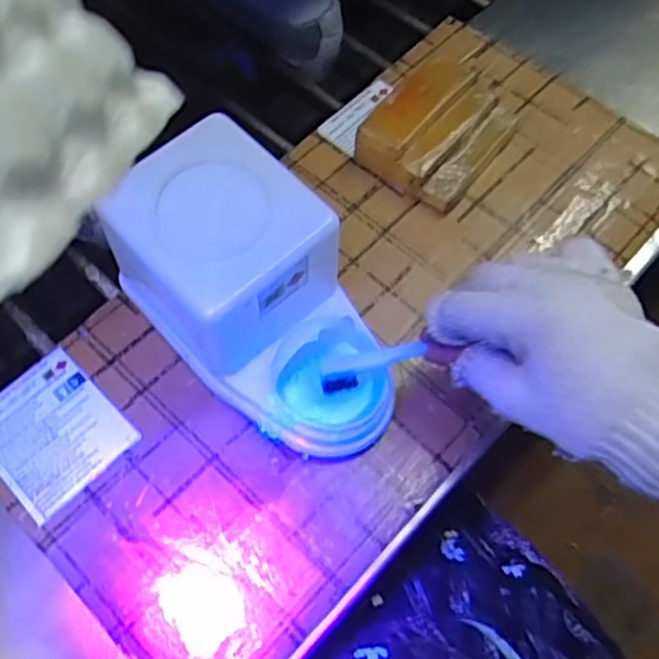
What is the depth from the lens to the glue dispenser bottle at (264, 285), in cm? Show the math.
Opposite edges: (144, 158), (383, 432)
Real span parallel to the image plane ~ 21.1 cm
Span in the image = sqrt((383 - 144)**2 + (432 - 158)**2) = 364 px
Focal length ~ 690 px
Depth = focal length * real span / span in the image = 690 * 21.1 / 364 = 40.0 cm
